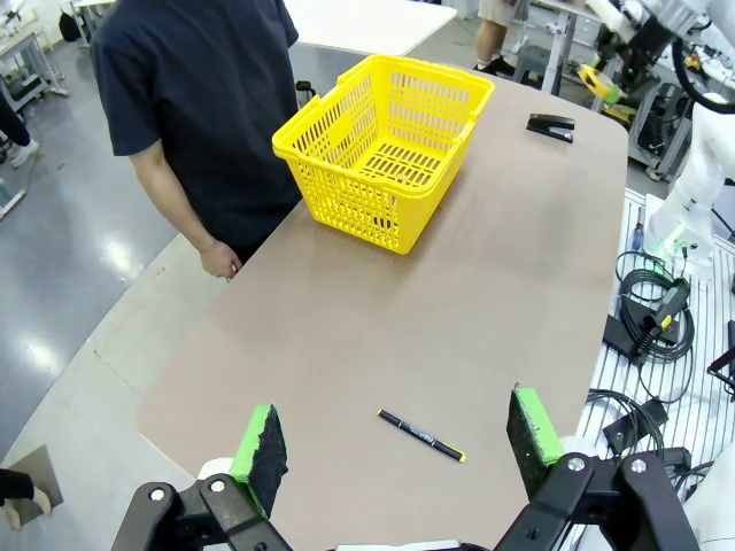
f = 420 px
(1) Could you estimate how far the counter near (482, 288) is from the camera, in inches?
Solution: 26.1 inches.
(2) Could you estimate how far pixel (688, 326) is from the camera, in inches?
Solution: 29.4 inches.
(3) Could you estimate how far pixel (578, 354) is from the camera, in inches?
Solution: 23.2 inches.
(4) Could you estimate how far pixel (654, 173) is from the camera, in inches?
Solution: 82.2 inches.
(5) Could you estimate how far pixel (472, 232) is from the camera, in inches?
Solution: 28.6 inches.
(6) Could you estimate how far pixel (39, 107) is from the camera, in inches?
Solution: 115.4 inches.
